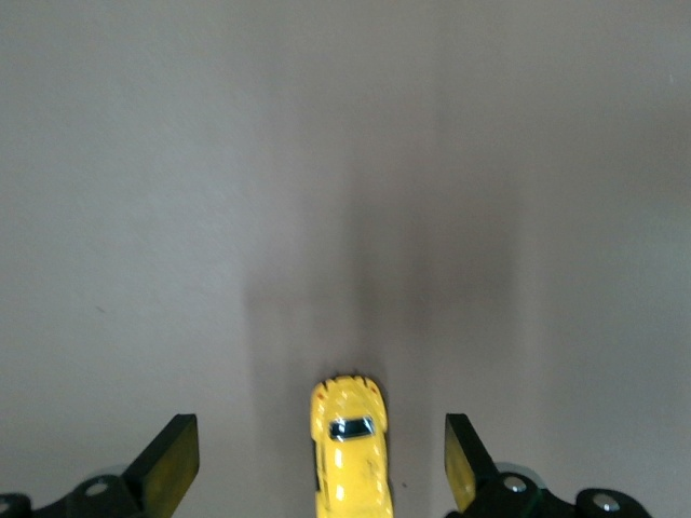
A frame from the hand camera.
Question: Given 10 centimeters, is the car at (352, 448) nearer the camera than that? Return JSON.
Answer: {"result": false}

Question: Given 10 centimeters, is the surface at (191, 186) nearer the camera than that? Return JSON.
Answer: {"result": false}

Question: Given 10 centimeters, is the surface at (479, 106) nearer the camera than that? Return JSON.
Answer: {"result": false}

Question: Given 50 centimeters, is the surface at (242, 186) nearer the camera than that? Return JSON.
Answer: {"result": true}

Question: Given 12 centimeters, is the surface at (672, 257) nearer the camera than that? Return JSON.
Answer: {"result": false}

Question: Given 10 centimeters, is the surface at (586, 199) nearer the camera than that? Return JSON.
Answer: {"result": false}

